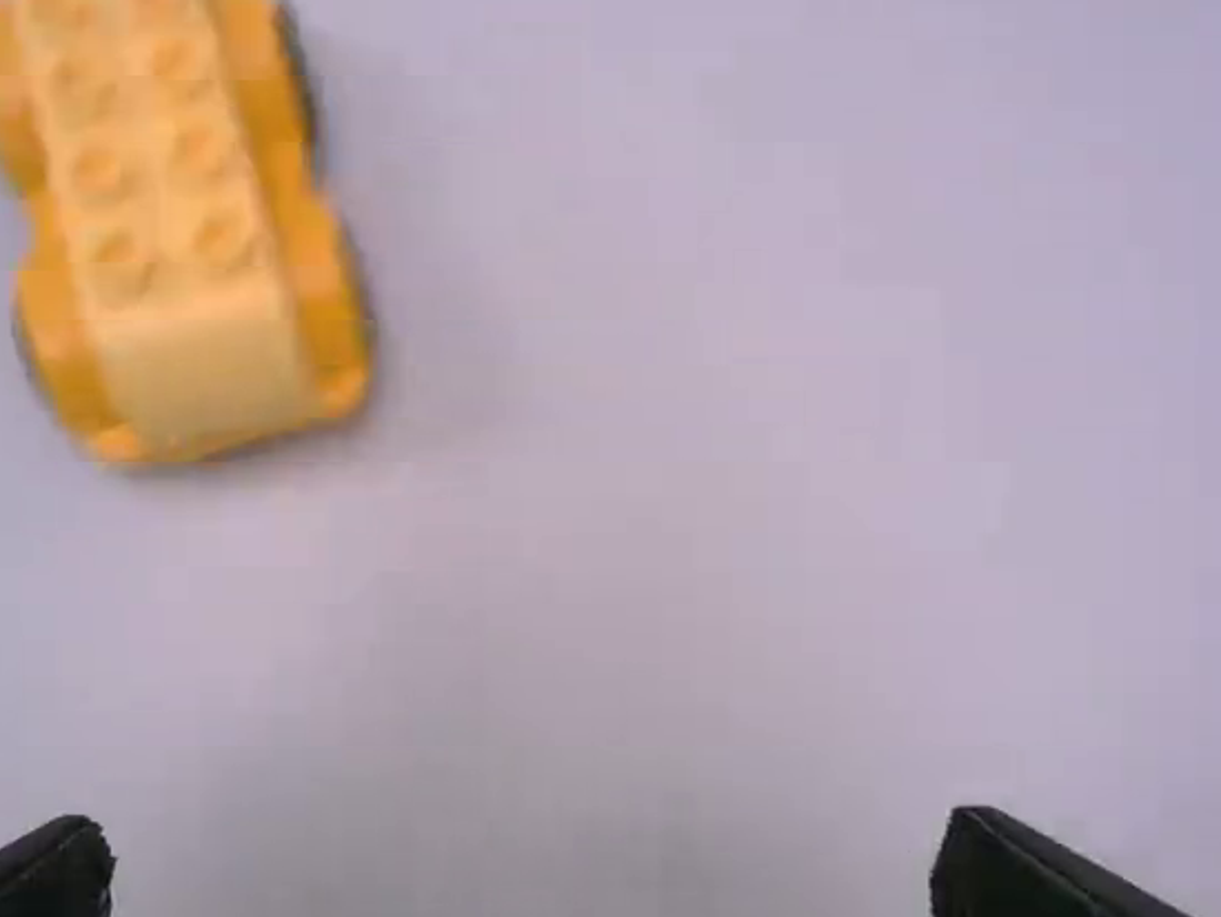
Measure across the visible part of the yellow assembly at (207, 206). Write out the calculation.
True span ~ 4.9 cm
Endpoints: (34, 242), (315, 184)
Span in the image = sqrt((315 - 34)**2 + (242 - 184)**2) = 287 px
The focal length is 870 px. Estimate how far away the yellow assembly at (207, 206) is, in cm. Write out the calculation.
Depth = focal length * true span / span in the image = 870 * 4.9 / 287 = 14.9 cm
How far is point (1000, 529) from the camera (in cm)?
20.5
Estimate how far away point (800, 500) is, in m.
0.199
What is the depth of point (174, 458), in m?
0.164
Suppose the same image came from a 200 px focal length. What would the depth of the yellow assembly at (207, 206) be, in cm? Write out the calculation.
Depth = focal length * true span / span in the image = 200 * 4.9 / 287 = 3.4 cm
